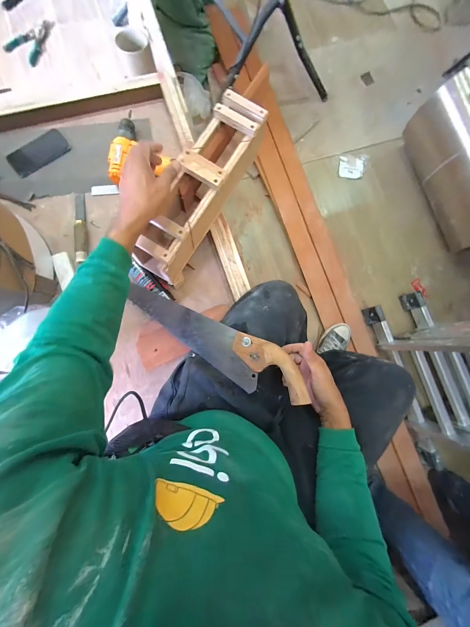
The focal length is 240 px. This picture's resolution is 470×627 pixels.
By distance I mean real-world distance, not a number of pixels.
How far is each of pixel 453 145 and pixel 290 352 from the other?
1.026m

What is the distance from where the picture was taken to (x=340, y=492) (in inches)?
15.98

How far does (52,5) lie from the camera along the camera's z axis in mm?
1016

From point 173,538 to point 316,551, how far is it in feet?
0.573

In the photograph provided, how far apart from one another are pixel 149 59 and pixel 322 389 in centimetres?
118.8

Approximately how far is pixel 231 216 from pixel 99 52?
0.912m

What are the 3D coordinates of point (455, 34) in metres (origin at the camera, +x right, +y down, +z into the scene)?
(1.004, -1.272, 1.105)

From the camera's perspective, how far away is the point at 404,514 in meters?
0.691

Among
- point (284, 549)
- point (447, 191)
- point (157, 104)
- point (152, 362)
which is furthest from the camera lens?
point (447, 191)

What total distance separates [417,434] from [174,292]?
1.061 metres

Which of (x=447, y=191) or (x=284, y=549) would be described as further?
(x=447, y=191)

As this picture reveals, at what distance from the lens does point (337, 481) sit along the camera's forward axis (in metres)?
0.416

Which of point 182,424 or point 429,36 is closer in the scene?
point 182,424

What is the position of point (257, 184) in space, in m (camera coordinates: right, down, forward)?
(0.099, -0.574, 1.076)

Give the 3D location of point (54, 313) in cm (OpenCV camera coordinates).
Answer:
(-25.8, 0.0, 34.6)

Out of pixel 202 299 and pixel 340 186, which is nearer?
pixel 202 299

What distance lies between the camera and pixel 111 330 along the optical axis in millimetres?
399

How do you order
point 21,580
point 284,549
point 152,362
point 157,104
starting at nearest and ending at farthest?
1. point 21,580
2. point 284,549
3. point 152,362
4. point 157,104

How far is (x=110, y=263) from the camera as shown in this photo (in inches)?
14.81

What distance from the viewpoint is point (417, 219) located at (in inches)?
41.37

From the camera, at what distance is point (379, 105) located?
1.152 meters

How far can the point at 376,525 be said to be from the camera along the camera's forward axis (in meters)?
0.376

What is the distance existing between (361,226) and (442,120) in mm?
419
